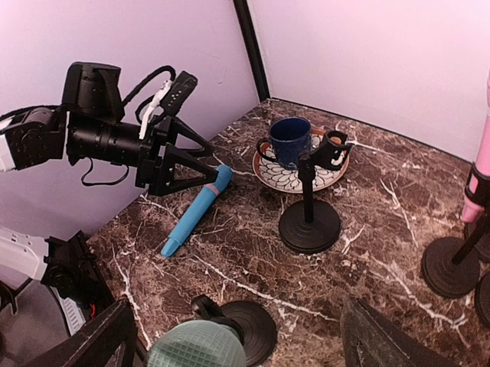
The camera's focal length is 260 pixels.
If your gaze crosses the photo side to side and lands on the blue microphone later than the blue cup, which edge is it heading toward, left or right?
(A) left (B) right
(A)
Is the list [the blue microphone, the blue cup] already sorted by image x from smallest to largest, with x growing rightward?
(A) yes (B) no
(A)
